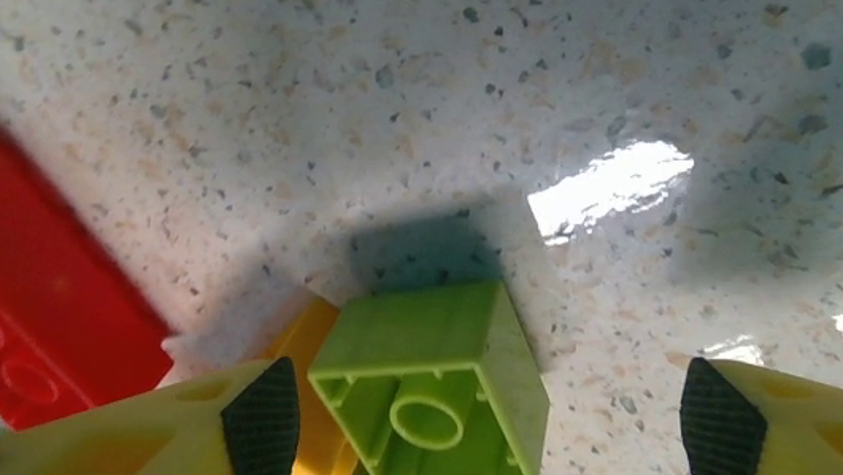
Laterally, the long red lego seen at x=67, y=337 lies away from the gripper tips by 8.3 cm to the left.
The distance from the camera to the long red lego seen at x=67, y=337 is 12.2 cm.
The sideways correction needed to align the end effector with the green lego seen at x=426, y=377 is 1.0 cm to the left.
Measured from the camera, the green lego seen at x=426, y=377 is 10.3 cm away.
